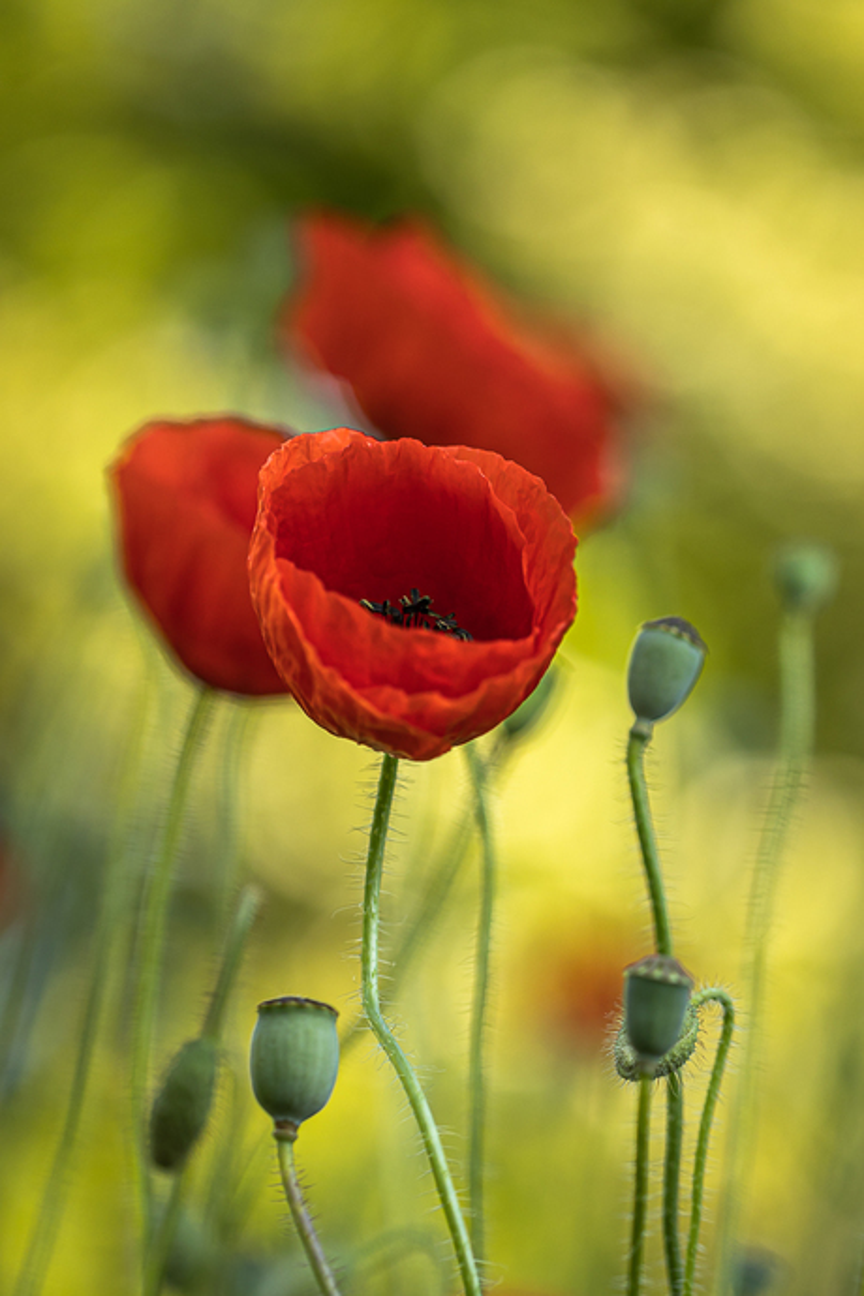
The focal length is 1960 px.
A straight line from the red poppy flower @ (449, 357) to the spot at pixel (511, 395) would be 13 mm long.
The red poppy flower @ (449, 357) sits 332 mm from the camera.
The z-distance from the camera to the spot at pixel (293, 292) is 349 mm.
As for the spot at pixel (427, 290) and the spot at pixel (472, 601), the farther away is the spot at pixel (427, 290).
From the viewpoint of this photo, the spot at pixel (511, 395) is 335 mm away.
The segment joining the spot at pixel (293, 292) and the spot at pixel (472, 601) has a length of 148 mm.
